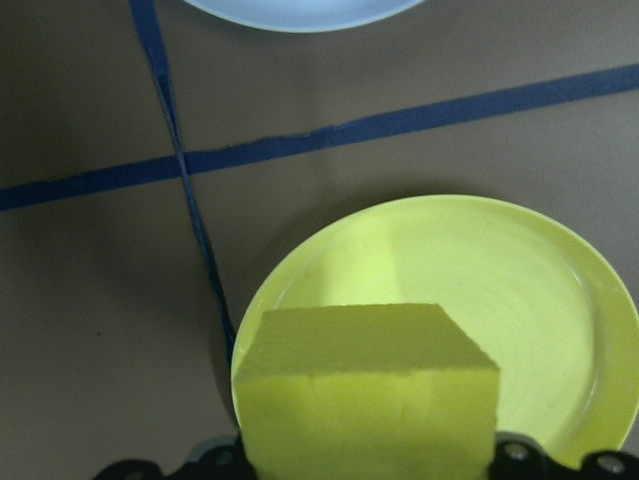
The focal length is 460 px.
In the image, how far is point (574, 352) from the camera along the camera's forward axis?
0.792 feet

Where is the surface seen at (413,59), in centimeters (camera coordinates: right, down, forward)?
(4.1, -8.1, 20.8)

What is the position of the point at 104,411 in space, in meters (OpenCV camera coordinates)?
(-0.128, 0.100, 0.269)

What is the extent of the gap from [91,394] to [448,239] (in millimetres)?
218

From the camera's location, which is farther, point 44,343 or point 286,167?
point 44,343

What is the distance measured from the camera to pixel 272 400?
0.107 metres

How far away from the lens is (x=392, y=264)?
23.2 centimetres

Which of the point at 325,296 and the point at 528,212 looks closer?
the point at 528,212

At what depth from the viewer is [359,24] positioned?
0.191 meters

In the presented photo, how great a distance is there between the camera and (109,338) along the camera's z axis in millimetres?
254

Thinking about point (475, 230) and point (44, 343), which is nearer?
point (475, 230)

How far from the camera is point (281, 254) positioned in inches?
9.42

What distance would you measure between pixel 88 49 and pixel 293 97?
9.6cm

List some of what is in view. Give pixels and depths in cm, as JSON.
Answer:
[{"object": "yellow block", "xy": [368, 384], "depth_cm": 10.7}, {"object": "yellow plate", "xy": [519, 301], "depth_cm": 23.5}]

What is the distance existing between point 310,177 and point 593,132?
0.136m

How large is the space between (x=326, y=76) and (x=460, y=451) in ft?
0.538

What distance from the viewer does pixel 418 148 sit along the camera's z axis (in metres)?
0.221

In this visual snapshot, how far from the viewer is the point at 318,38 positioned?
0.208 metres
